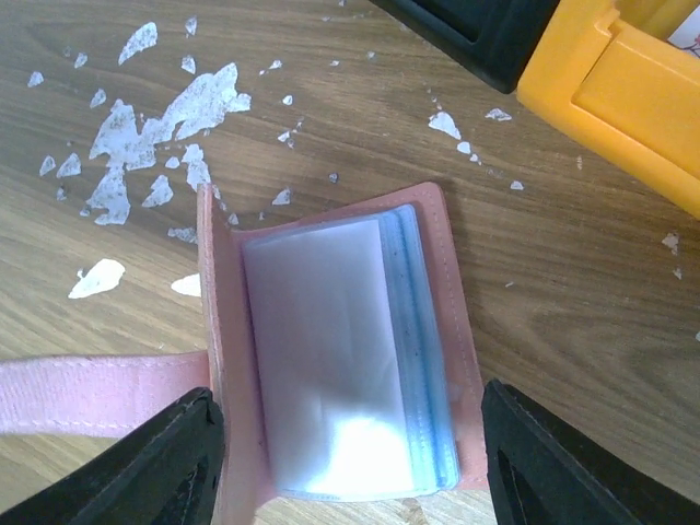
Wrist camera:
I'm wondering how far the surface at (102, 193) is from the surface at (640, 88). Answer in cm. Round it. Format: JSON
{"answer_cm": 22}

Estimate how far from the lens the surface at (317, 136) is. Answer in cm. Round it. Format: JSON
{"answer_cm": 18}

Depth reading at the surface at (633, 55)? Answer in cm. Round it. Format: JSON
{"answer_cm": 10}

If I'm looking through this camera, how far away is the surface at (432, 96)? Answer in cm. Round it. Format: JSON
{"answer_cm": 16}

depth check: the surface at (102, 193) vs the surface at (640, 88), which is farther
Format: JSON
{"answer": "surface at (102, 193)"}

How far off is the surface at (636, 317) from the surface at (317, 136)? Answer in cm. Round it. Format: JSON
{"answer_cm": 13}

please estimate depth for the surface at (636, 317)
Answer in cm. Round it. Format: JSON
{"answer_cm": 13}

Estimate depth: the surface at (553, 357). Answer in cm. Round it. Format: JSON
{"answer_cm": 14}

